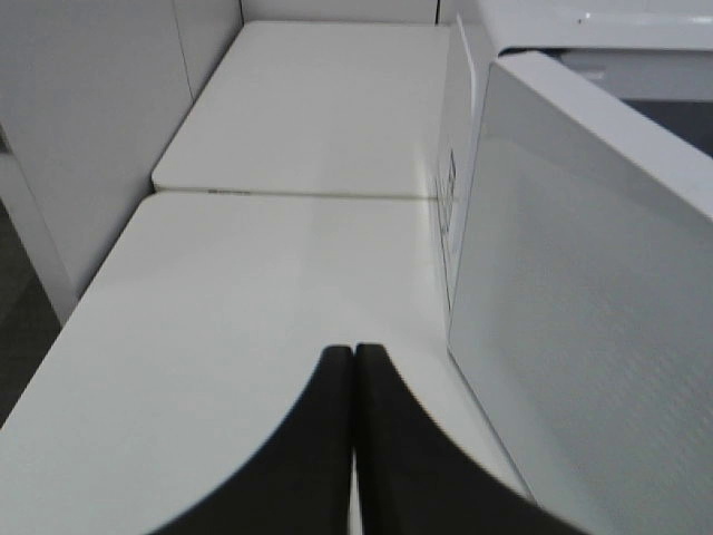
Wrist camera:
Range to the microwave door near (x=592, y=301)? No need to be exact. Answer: approx. 0.26 m
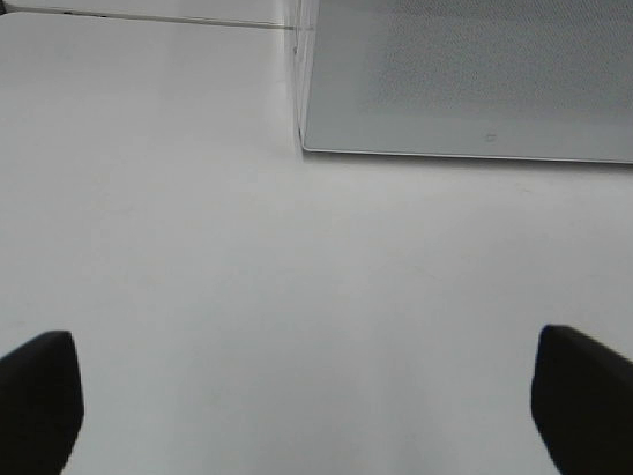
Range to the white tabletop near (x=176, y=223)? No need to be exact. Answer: approx. 0.47 m
